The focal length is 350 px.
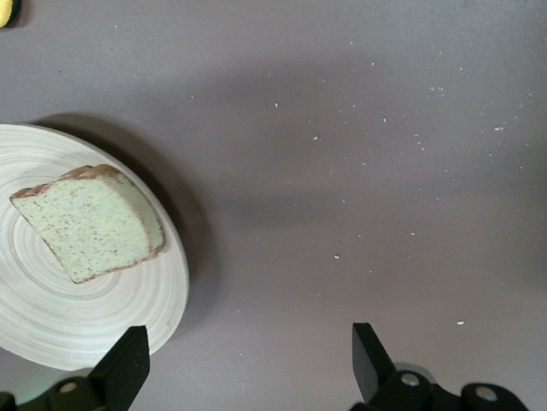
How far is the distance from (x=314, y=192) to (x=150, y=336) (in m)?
0.268

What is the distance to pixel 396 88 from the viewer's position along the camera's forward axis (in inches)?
10.34

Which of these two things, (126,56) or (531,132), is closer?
(531,132)

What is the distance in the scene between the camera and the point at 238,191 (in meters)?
0.330

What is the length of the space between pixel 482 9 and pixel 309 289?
275mm

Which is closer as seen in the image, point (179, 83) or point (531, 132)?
point (531, 132)

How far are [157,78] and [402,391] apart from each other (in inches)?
11.63

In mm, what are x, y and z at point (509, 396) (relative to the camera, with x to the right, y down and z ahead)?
(64, 52, 94)

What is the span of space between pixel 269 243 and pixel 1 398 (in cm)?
26.1

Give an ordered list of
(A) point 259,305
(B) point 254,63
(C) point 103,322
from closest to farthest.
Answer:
(B) point 254,63
(A) point 259,305
(C) point 103,322

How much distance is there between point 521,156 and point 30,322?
589 mm

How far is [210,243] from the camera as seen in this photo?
36.5cm

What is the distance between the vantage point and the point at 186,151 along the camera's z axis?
32.5 cm

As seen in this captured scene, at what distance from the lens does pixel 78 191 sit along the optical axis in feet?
1.108

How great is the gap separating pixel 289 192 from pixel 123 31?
198mm

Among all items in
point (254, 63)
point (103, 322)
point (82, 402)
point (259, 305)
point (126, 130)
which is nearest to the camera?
point (82, 402)

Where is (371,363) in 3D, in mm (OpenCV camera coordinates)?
(33, 53, 116)

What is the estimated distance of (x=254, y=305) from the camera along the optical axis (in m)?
0.387

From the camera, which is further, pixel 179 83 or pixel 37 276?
pixel 37 276

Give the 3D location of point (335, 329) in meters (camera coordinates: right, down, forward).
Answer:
(0.067, 0.135, 0.375)

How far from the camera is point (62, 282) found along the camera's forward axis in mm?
437

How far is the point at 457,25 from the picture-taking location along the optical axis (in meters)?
0.237

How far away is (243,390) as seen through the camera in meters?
0.453
